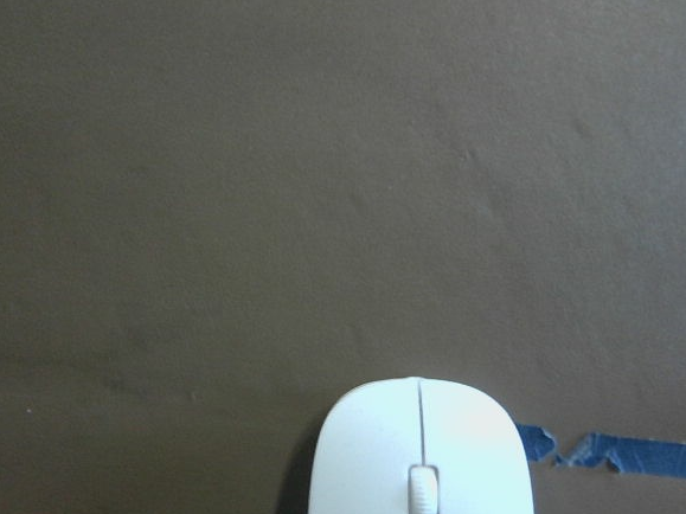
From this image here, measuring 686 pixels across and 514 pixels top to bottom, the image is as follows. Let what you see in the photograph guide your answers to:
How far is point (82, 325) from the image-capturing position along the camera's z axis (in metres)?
0.154

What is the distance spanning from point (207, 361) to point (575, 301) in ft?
0.343

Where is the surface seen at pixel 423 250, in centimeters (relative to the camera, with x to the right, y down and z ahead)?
(2.3, -0.2, 15.6)

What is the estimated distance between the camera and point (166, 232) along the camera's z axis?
0.155 meters

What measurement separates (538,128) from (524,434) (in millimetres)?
86

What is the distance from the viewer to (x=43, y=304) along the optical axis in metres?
0.154

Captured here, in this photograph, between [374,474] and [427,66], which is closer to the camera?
[374,474]

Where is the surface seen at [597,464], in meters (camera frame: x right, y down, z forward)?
(0.072, 0.059, 0.155)

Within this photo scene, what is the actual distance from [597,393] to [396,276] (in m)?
0.066

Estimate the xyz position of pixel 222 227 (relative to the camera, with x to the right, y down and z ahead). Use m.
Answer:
(-0.034, -0.008, 0.155)

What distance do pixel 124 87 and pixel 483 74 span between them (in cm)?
10.1

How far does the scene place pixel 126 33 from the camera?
0.156m

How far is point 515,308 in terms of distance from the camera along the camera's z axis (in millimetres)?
155

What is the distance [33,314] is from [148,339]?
3.3 cm

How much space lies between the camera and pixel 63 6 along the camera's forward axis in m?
0.156

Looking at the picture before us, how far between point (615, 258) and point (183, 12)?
0.141 metres

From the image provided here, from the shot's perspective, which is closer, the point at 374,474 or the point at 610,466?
the point at 374,474

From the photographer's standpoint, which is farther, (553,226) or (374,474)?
(553,226)

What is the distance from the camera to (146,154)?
0.509ft

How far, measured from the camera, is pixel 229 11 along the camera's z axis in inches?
6.17

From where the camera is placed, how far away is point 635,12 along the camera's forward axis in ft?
0.520
